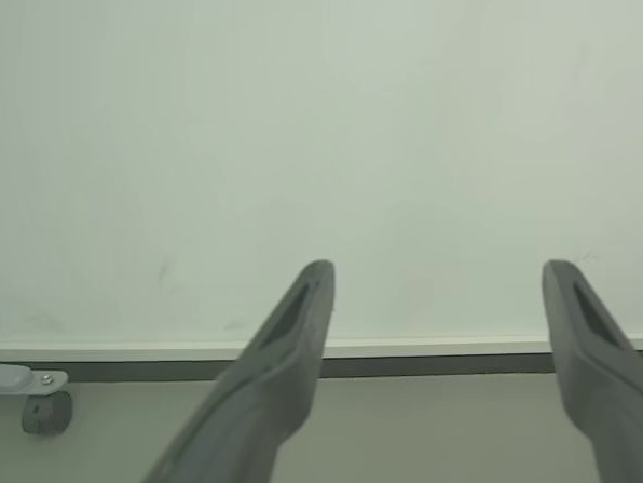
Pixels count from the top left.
Operator: Camera-to-black caster @ (46,412) range, in mm?
Robot: roughly 726 millimetres
Operator: Is it pixel (478,359) or pixel (350,58) that's farther from the camera?
Robot: pixel (478,359)
Operator: Where along the depth axis is pixel (420,350), counting from the camera, in mm?
Robot: roughly 757 millimetres
Operator: Estimate the distance that separates pixel (478,359) and the black caster @ (46,412). Answer in mm.
Robot: roughly 584 millimetres
